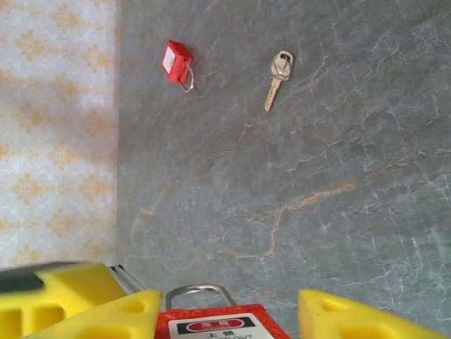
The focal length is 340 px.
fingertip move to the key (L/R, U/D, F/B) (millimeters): right 38 / up 23 / forward 233
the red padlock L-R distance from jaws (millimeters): left 72
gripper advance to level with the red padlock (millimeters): 376
